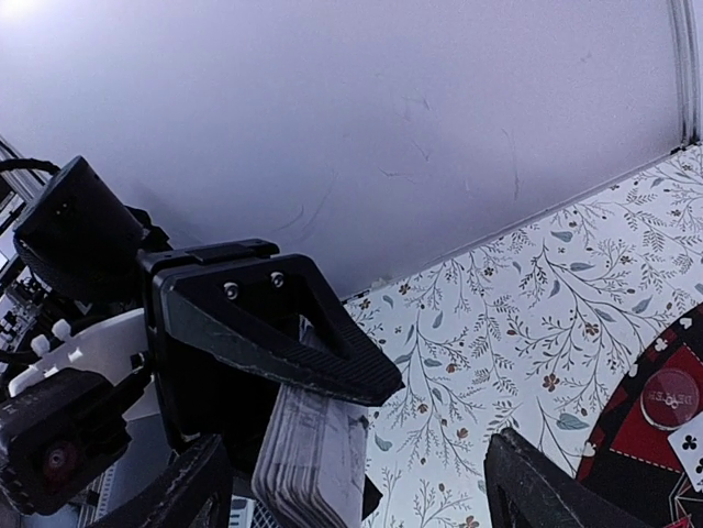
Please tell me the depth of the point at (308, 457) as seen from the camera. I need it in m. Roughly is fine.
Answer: The point at (308, 457) sits 0.09 metres from the camera.
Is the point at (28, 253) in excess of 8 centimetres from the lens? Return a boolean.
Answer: true
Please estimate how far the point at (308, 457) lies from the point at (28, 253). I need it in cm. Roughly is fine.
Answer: The distance from the point at (308, 457) to the point at (28, 253) is 17 centimetres.
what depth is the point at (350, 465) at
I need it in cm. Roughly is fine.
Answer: The depth of the point at (350, 465) is 9 centimetres.
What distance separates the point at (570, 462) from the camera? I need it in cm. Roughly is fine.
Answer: In this image, the depth of the point at (570, 462) is roughly 27 centimetres.
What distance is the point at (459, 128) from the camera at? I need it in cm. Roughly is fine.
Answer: The point at (459, 128) is at a depth of 47 centimetres.
